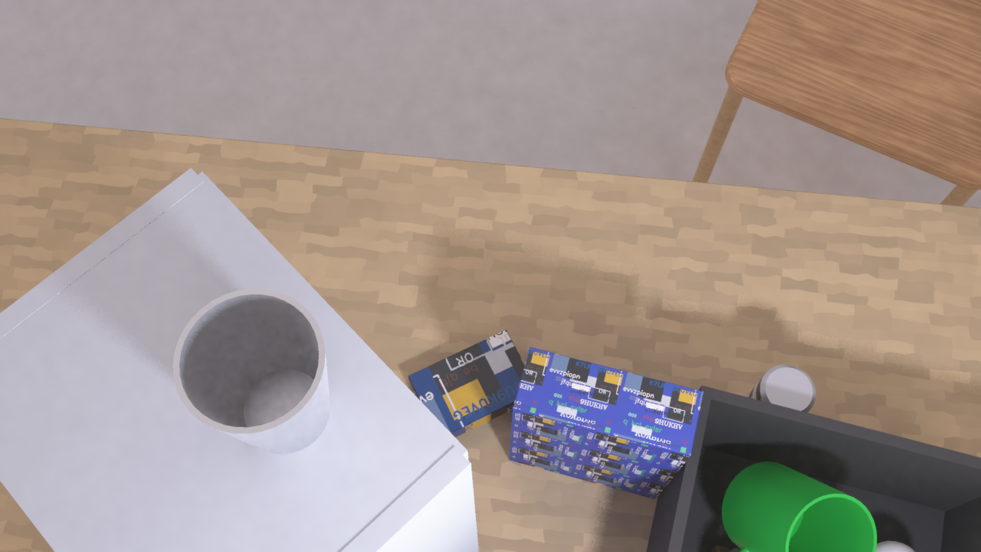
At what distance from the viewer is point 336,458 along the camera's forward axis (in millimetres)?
555

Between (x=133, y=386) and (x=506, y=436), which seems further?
(x=506, y=436)

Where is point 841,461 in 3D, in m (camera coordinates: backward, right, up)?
(-1.010, 0.342, -0.181)

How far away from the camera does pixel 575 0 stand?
7.273 feet

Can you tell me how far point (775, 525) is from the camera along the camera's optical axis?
0.90 meters

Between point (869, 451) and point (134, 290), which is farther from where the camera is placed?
point (869, 451)

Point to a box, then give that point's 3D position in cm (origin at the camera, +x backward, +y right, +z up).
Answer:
(471, 384), at (-109.7, -2.0, -11.5)

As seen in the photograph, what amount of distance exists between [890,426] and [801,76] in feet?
2.25

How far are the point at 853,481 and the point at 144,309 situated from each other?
0.76 metres

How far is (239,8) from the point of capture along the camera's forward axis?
7.251 feet

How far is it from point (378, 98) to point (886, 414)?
1311 mm

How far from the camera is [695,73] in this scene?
214.6 cm

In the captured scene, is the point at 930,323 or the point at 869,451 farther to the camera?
the point at 930,323

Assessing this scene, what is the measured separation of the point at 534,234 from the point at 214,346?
0.71 metres

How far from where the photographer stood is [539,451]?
102.2 centimetres

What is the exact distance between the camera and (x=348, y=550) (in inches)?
21.13

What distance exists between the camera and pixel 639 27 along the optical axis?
219.0cm

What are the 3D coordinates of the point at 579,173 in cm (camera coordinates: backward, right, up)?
(-122.4, 10.5, 12.1)
